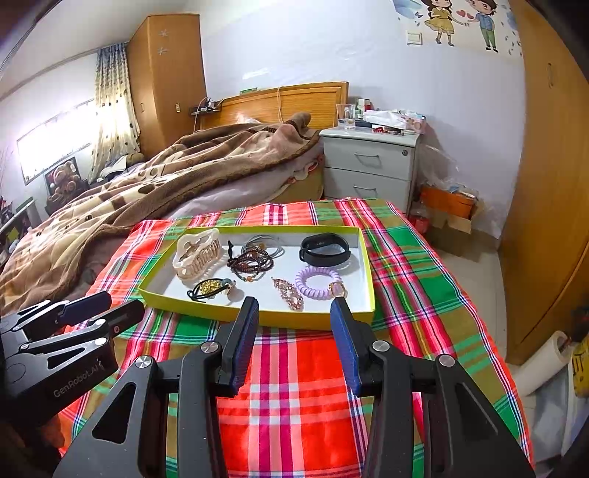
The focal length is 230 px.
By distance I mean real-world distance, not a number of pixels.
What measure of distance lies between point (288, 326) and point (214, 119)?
2.056 m

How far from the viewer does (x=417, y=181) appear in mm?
966

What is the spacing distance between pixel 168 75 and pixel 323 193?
1.835 m

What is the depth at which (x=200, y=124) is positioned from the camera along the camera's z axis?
183.2cm

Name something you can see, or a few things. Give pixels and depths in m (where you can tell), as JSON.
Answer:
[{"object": "purple spiral hair tie", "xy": [316, 283]}, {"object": "paper roll", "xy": [540, 364]}, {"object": "rose-gold clip", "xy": [289, 292], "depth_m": 0.259}, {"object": "black wristband", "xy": [323, 250]}, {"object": "grey nightstand", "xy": [367, 166], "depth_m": 0.837}, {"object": "dark bead bracelet", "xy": [250, 263]}]

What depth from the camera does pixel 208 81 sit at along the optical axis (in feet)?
5.436

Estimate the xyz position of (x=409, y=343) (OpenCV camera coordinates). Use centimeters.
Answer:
(11.6, 9.6, 18.9)

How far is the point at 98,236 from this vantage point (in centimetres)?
42.5

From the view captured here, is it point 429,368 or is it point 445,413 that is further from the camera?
point 429,368

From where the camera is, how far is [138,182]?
0.902 m

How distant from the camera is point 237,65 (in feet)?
4.637

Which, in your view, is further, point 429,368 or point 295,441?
point 295,441

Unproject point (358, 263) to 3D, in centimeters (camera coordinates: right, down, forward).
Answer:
(8.7, 2.2, 29.4)

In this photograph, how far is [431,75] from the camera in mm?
774

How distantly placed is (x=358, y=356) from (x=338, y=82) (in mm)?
1374

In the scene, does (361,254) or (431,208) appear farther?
(431,208)

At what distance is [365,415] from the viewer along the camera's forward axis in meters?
0.142

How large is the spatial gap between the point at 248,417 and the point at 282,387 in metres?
0.042
